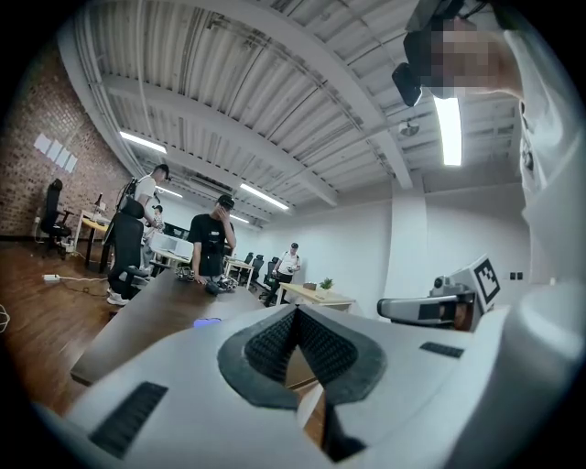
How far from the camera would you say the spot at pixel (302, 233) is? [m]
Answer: About 3.76 metres.
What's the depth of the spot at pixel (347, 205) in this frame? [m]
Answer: About 2.90 metres.
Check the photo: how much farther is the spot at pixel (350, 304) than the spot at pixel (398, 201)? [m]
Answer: About 0.29 metres.
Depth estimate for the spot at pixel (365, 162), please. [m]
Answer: About 2.05 metres.
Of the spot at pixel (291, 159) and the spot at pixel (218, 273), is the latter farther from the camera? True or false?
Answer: False.
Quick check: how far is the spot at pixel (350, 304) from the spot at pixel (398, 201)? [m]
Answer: About 1.92 metres.
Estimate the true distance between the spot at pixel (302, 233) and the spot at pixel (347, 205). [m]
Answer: About 1.41 metres.
